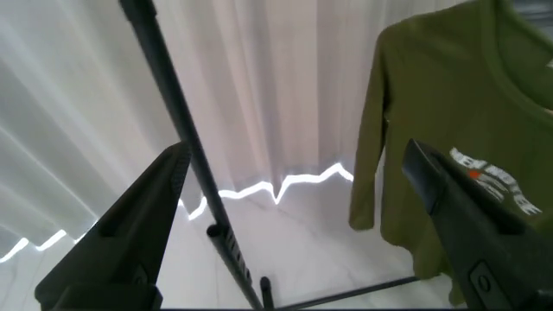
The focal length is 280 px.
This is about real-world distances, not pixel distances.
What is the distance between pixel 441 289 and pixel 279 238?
2.109ft

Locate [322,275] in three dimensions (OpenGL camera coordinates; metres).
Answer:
(0.198, -0.471, -1.105)

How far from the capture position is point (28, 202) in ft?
3.71

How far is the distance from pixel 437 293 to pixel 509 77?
91.9 cm

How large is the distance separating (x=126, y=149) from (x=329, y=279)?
949mm

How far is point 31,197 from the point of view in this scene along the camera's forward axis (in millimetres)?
1117

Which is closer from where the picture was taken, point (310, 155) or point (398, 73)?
point (398, 73)

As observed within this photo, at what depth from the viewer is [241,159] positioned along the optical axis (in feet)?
4.17

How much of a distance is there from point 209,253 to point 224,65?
31.17 inches

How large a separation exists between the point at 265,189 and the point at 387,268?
2.101 feet

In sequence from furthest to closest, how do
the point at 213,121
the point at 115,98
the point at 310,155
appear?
the point at 310,155, the point at 213,121, the point at 115,98

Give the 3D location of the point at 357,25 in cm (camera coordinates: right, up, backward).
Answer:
(28.5, 44.4, -93.7)

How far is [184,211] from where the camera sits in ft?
4.53

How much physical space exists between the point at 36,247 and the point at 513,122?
1.80m

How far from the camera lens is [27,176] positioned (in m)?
1.05

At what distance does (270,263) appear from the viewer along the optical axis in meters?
1.16

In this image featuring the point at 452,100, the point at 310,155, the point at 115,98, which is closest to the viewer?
the point at 452,100

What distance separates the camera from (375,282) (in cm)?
106.2

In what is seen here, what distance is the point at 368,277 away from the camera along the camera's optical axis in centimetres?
107.8

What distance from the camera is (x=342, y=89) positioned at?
1113 millimetres

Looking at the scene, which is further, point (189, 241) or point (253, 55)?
point (189, 241)

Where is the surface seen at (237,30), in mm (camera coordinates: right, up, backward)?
(-110, 391, -861)
